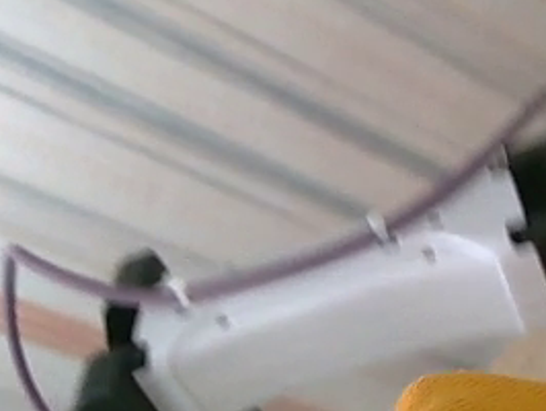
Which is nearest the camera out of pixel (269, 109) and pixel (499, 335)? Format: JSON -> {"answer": "pixel (499, 335)"}
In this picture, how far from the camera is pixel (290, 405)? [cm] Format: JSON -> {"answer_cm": 86.9}
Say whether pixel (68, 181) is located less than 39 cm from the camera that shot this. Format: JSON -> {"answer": false}
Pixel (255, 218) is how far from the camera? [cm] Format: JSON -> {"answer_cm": 80.5}
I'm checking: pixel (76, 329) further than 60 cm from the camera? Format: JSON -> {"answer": true}
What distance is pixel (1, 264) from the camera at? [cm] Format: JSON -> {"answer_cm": 79.3}
